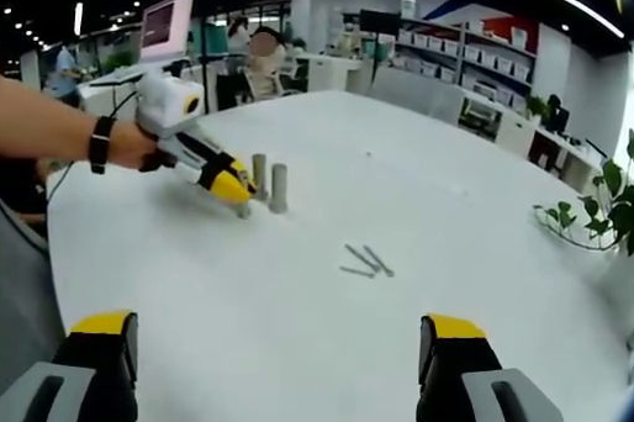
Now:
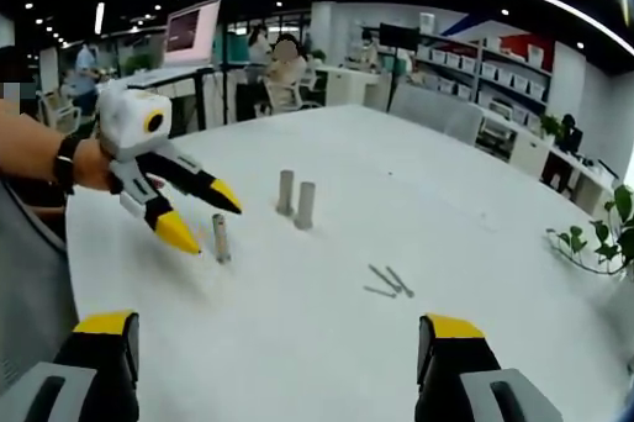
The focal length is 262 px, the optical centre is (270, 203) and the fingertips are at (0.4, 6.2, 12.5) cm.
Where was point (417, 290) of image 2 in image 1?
[397, 269]
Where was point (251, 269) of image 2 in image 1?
[228, 255]
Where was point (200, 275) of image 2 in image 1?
[179, 264]
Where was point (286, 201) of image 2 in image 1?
[260, 185]
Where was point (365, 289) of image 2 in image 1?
[342, 269]
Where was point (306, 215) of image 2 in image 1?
[280, 198]
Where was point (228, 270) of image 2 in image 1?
[206, 257]
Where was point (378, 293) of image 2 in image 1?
[355, 273]
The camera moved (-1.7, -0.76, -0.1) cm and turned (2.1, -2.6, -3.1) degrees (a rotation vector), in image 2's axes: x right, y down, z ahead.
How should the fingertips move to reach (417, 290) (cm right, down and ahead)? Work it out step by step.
Match in image 1: (397, 269)
Lens distortion: too large to triangulate
Estimated depth ≈ 25.8 cm
Right of the camera ≈ 17.1 cm
Down from the camera ≈ 10.1 cm
From the fingertips = (right, down, depth) - fingertips = (17.1, 10.1, 25.8) - (0.4, 6.2, 12.5) = (16.7, 3.9, 13.3) cm
Is that point where the fingertips would close? no
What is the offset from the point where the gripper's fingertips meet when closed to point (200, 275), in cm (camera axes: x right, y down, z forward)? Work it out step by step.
Match in image 1: (179, 264)
Lens distortion: too large to triangulate
Estimated depth ≈ 27.9 cm
Right of the camera ≈ -7.8 cm
Down from the camera ≈ 8.1 cm
From the fingertips = (right, down, depth) - fingertips = (-7.8, 8.1, 27.9) - (0.4, 6.2, 12.5) = (-8.2, 1.9, 15.4) cm
Is that point where the fingertips would close? no
